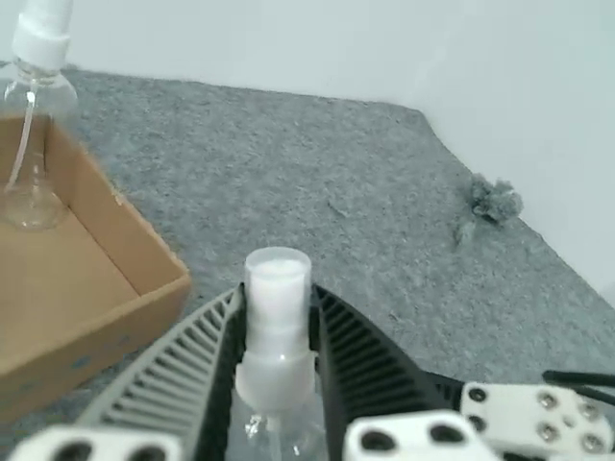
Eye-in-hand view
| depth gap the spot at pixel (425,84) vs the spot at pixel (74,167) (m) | 0.472 |
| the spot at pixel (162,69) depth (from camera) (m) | 0.522 |
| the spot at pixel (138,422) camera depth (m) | 0.079 |
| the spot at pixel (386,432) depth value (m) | 0.073 |
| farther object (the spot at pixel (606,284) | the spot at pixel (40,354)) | spot at pixel (606,284) |
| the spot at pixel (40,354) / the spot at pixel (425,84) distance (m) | 0.748 |
